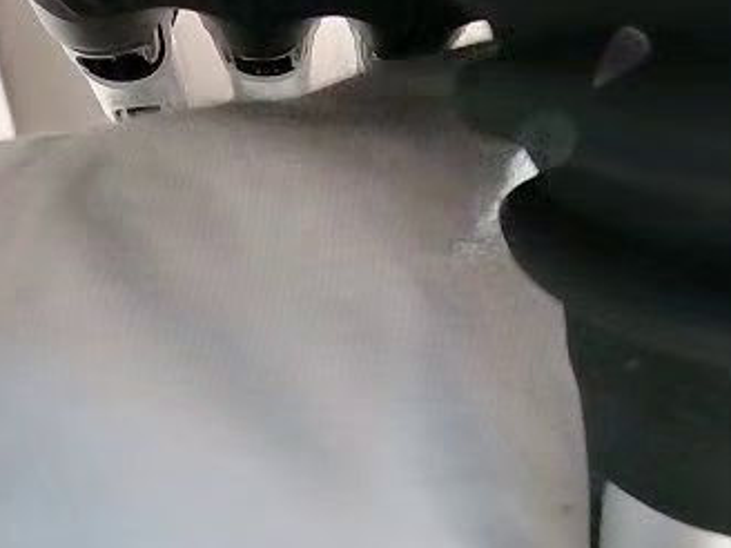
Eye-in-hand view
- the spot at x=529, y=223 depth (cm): 7
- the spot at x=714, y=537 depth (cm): 6
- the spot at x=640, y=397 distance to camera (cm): 6
